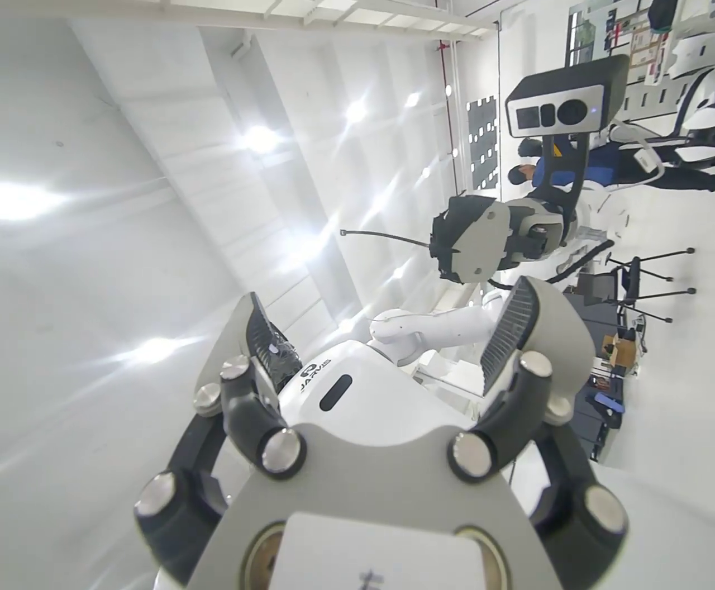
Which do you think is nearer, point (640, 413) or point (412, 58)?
point (640, 413)

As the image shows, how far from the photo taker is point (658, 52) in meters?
1.77

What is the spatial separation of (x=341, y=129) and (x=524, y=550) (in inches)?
198.93

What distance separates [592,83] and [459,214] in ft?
0.35

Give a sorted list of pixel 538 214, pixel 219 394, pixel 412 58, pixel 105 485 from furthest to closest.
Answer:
pixel 412 58 > pixel 105 485 > pixel 538 214 > pixel 219 394

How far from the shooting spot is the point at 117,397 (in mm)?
2972

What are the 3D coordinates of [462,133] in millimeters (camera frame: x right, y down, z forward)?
(2069, -3518, 6141)

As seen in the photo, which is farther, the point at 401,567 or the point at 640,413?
the point at 640,413

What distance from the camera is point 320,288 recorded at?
467.8 cm

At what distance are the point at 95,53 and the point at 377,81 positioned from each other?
3.80 metres

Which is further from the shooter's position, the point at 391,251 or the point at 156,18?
the point at 391,251

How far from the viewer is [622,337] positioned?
12.037ft

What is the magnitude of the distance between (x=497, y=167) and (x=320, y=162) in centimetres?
455.1

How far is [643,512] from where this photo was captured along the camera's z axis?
0.833 feet

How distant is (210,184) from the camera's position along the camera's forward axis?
3.26 metres

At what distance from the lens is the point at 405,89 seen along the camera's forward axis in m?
5.07

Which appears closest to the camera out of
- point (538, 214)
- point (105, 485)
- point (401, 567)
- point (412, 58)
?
point (401, 567)

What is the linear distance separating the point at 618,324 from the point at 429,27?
20.383ft

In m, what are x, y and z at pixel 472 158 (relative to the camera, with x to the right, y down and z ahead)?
(2.407, -3.025, 6.413)

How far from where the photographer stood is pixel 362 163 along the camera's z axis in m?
4.72

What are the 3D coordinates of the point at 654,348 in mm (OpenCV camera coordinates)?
(3285, 866, 2972)

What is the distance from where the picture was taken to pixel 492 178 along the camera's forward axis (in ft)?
21.12

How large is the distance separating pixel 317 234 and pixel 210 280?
1.76 m
